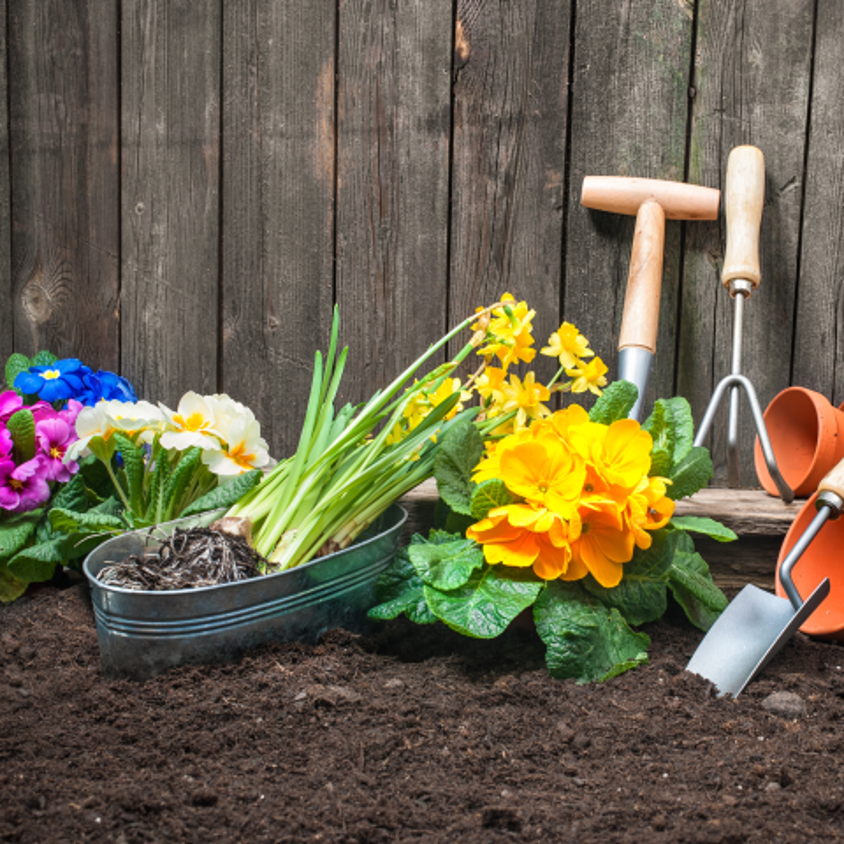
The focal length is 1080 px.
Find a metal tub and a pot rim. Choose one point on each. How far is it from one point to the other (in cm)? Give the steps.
Metal tub: at (232, 607), depth ~ 86.6 cm
Pot rim: at (238, 582), depth ~ 86.0 cm
Difference across the image ~ 2.1 cm
Depth difference = 86.6 - 86.0 = 0.6 cm
Straight-line distance = sqrt(difference across the image**2 + depth difference**2) = sqrt(2.1**2 + 0.6**2) = 2.2 cm
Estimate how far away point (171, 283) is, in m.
1.232
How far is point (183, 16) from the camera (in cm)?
119.6
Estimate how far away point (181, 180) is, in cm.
121.7
